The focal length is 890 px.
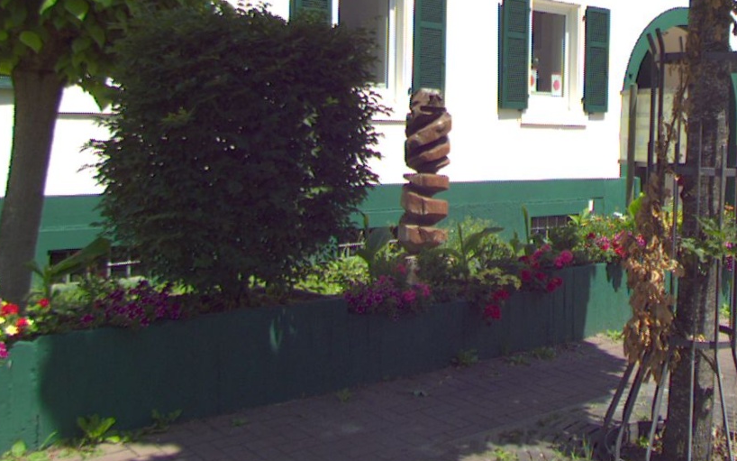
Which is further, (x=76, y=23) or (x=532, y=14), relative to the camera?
(x=532, y=14)

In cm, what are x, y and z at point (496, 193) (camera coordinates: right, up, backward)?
(176, 48, -1205)

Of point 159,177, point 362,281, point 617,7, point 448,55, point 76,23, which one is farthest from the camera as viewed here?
point 617,7

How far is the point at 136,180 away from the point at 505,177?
8727mm

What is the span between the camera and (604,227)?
625 centimetres

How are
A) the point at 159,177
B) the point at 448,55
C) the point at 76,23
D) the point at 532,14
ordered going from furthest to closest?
the point at 532,14
the point at 448,55
the point at 76,23
the point at 159,177

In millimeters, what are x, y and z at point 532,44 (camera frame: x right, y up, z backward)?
(2806, 3021, -14817)

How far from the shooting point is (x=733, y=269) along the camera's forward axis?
22.2 feet

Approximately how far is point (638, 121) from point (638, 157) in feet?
1.21

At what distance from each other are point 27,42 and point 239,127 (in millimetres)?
1925

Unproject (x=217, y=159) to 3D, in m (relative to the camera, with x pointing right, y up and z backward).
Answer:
(-0.67, 0.31, -4.05)

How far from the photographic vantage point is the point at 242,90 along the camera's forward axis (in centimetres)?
407

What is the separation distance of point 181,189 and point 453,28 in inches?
319

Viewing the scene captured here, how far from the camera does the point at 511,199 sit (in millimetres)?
12236

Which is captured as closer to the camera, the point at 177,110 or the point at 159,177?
the point at 177,110

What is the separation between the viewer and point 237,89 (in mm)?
3982

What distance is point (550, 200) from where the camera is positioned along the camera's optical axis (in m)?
12.6

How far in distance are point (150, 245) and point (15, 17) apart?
2.46 meters

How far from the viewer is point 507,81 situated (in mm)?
11991

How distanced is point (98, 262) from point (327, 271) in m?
4.44

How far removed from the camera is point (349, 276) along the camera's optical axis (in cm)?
840

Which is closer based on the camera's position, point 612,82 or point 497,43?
point 497,43

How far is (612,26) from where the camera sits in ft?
43.5
